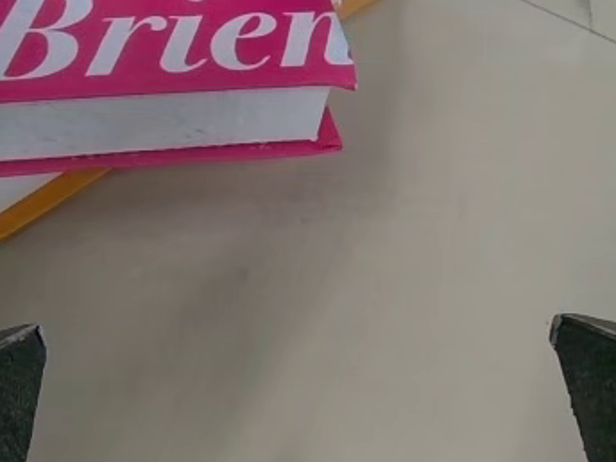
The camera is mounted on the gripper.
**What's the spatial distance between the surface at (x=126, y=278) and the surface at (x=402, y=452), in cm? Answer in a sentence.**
In the real scene, the surface at (x=126, y=278) and the surface at (x=402, y=452) are separated by 9.4 cm, point to point.

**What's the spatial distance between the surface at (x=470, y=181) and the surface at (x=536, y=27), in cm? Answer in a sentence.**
In the real scene, the surface at (x=470, y=181) and the surface at (x=536, y=27) are separated by 10.6 cm, point to point.

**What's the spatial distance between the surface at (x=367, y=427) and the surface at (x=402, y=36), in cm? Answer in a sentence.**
In the real scene, the surface at (x=367, y=427) and the surface at (x=402, y=36) are separated by 17.4 cm, point to point.

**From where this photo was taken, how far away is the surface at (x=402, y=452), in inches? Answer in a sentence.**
The range from the camera to the surface at (x=402, y=452) is 7.6 in.

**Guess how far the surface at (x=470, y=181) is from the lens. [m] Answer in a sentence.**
From the viewpoint of this photo, the surface at (x=470, y=181) is 0.260 m away.

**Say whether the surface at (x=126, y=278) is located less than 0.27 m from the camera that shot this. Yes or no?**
Yes

